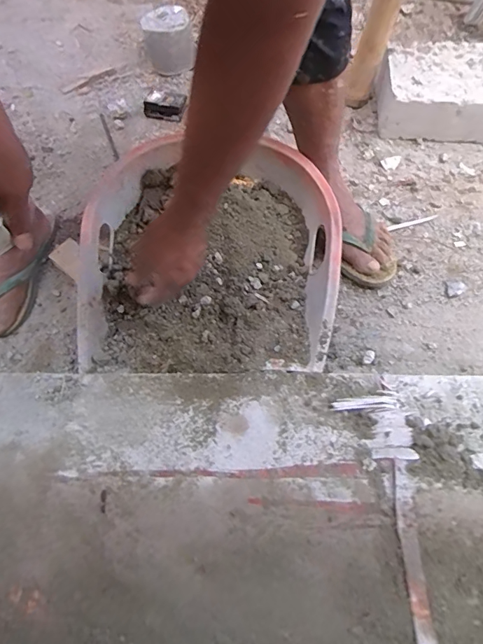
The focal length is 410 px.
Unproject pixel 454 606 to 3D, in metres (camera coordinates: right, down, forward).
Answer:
(0.230, 0.307, 0.443)

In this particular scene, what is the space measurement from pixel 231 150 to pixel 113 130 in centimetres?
68.7

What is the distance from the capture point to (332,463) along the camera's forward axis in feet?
1.756

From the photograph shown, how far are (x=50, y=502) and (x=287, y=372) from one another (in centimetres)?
35.9

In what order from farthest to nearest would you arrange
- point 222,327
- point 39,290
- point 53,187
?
point 53,187 > point 39,290 > point 222,327

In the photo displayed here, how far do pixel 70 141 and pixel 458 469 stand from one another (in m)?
0.980

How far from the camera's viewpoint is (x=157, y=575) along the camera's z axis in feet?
1.600

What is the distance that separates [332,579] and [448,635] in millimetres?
124

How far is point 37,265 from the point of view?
77.0cm

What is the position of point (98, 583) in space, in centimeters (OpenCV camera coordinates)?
(-16.7, 30.6, 48.0)

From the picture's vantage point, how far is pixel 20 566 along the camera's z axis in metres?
0.496

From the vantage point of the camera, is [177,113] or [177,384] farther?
[177,113]

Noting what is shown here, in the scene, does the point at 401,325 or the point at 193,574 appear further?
the point at 401,325

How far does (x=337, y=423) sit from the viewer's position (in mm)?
558

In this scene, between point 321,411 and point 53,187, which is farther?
point 53,187

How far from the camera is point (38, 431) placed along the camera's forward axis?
580 mm

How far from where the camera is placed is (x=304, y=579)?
0.472 metres

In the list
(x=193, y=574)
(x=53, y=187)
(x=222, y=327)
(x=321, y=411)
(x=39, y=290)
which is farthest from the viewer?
(x=53, y=187)

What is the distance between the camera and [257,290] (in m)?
0.672

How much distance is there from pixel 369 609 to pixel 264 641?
12.0cm

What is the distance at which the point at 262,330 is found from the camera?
636 millimetres

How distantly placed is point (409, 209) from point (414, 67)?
0.324 metres

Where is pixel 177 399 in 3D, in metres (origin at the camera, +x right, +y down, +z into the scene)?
(-0.093, 0.112, 0.593)
